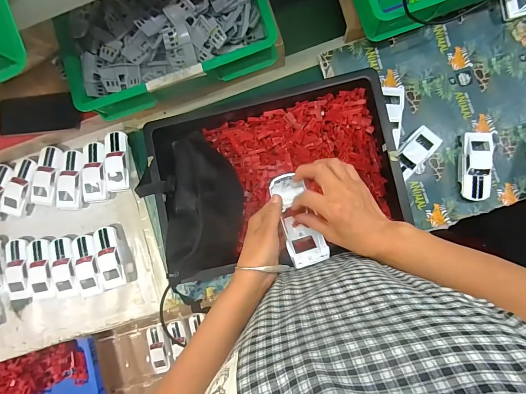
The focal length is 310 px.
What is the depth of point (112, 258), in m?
0.67
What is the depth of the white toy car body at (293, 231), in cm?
44.9
